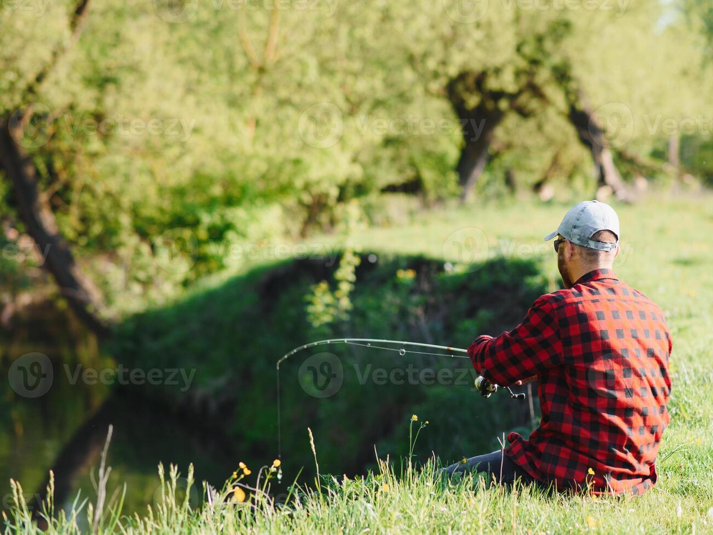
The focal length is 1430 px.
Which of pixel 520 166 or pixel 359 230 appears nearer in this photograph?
pixel 359 230

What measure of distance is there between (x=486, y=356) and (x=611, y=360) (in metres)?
0.67

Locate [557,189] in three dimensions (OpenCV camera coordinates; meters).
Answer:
(8.57, -3.31, 60.71)

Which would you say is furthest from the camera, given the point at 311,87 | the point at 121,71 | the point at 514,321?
the point at 311,87

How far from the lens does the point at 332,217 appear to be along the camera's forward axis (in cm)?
4656

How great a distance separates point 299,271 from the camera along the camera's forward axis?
2739cm

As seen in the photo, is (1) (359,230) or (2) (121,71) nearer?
(1) (359,230)

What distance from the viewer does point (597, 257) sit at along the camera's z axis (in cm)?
680

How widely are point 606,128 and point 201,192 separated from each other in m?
11.6

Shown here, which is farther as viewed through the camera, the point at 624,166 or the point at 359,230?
the point at 624,166

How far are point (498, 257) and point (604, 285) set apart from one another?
41.5ft

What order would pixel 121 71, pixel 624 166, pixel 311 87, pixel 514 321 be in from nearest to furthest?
pixel 514 321, pixel 121 71, pixel 311 87, pixel 624 166

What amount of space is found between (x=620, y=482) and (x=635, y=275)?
1042cm

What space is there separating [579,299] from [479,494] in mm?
998

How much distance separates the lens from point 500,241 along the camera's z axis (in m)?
22.4

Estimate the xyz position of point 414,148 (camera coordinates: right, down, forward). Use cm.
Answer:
(197, -404, 4856)

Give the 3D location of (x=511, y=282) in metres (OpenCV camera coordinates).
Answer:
(1.96, 0.19, 17.94)

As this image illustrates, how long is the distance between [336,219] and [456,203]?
28.0 feet

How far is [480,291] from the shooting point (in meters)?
18.6

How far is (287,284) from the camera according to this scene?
90.4 feet

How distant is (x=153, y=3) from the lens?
34.0m

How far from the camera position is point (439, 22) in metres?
37.0

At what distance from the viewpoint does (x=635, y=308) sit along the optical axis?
653cm
